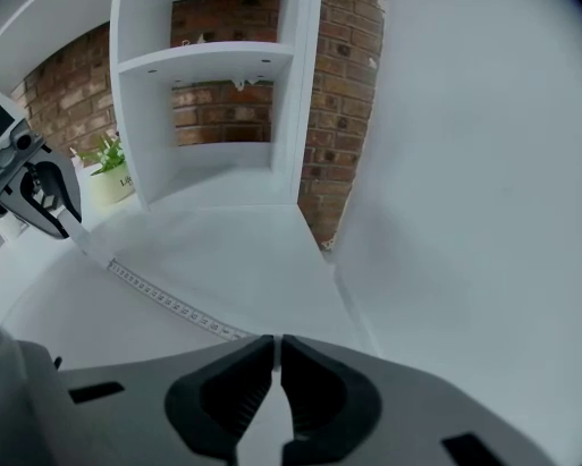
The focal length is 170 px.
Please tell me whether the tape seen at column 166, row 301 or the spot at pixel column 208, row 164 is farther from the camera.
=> the spot at pixel column 208, row 164
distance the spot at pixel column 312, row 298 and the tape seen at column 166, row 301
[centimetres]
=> roughly 15.3 centimetres
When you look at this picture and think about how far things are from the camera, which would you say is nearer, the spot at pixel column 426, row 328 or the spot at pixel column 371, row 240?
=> the spot at pixel column 426, row 328
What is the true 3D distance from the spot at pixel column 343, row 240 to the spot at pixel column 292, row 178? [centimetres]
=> roughly 49.9 centimetres
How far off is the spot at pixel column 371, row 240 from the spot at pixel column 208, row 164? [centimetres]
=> roughly 55.2 centimetres
